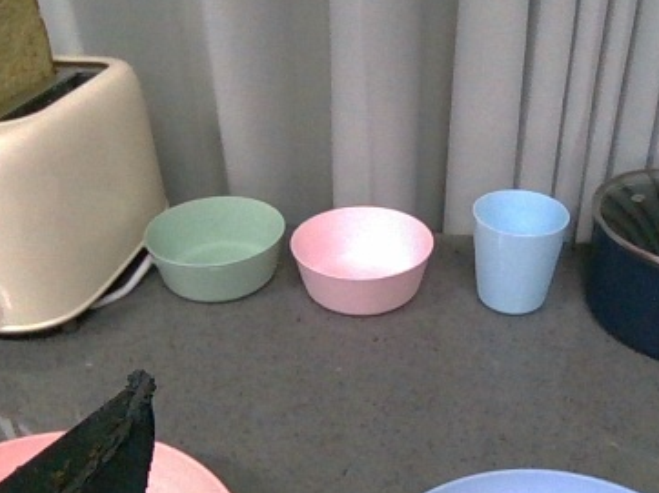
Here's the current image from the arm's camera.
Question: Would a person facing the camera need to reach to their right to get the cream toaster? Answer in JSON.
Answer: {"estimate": "yes"}

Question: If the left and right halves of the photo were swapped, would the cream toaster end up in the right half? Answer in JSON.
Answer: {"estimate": "yes"}

